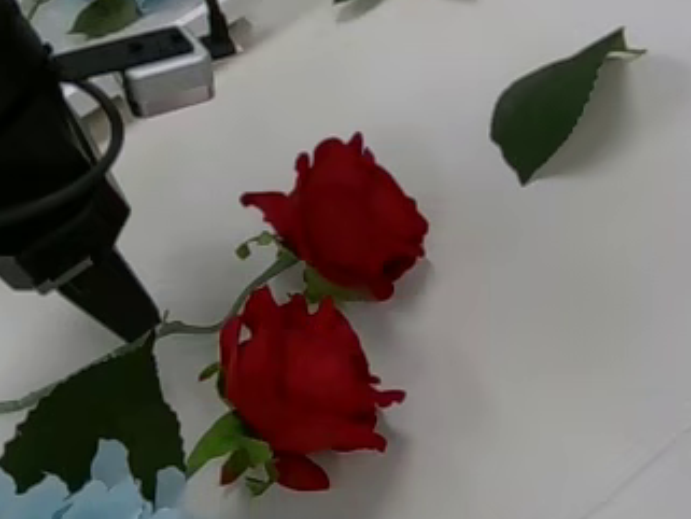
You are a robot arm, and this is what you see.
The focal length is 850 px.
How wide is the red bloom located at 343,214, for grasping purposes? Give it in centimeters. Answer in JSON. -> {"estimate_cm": 7.7}
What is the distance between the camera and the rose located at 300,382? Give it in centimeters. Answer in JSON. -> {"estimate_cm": 34.0}
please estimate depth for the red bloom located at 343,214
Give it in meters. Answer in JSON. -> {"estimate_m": 0.401}
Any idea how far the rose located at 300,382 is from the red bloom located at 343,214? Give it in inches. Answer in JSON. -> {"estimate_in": 3.7}
